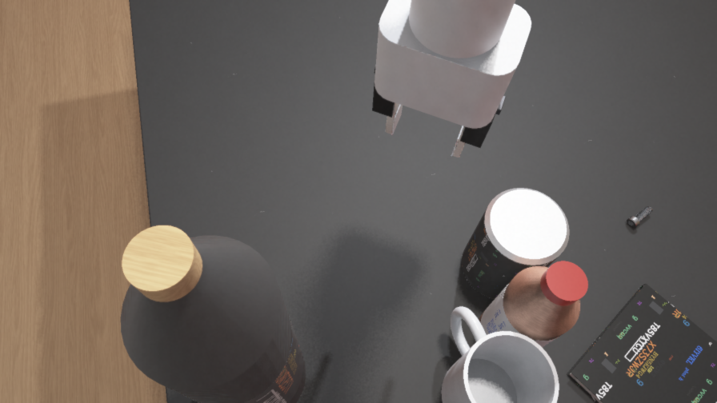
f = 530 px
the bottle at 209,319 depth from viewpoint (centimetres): 25.5
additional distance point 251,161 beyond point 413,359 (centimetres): 9.5
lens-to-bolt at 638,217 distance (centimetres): 58.1
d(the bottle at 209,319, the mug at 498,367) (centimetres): 34.3
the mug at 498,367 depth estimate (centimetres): 51.1
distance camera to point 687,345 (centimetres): 51.8
